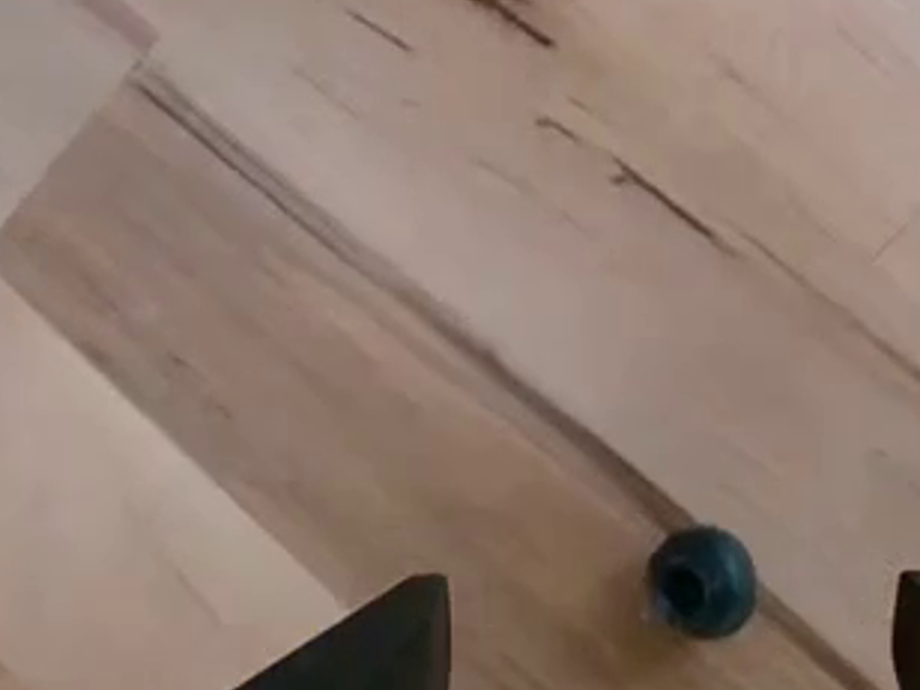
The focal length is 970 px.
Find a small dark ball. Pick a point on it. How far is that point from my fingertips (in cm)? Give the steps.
Where the fingertips would meet: at (687, 613), depth ≈ 10.9 cm
Small dark ball: at (703, 583), depth ≈ 12.6 cm
Ahead = object depth - fingertip depth = 12.6 - 10.9 = 1.7 cm
Right of the fingertips ≈ 0.4 cm
Down from the fingertips ≈ -0.1 cm
Total distance = √(ahead² + right² + down²) = √(1.7² + 0.4² + (-0.1)²) = 1.7 cm
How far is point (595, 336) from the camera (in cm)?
13.7
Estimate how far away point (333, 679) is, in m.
0.078
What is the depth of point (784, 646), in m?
0.136
